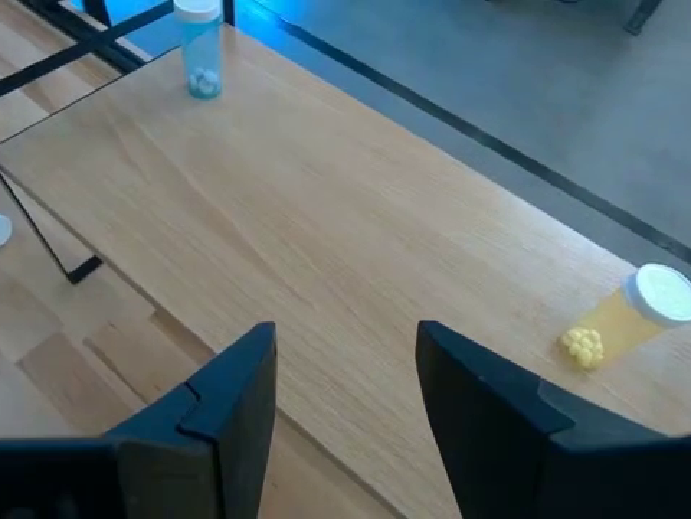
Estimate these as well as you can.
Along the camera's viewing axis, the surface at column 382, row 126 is 32.0 centimetres out.
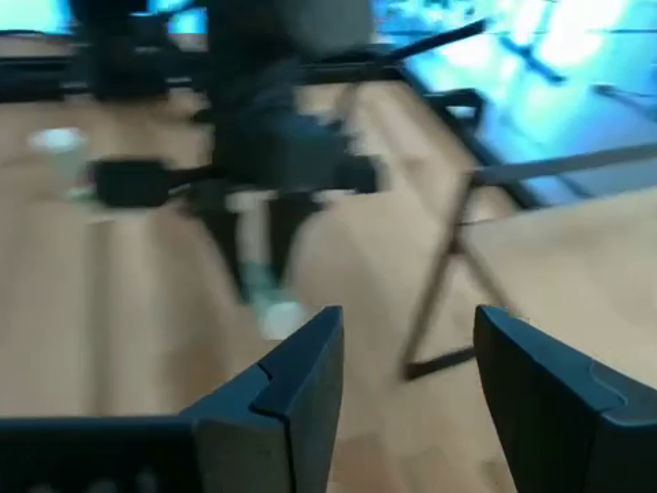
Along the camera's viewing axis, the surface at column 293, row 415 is 6.2 centimetres out.
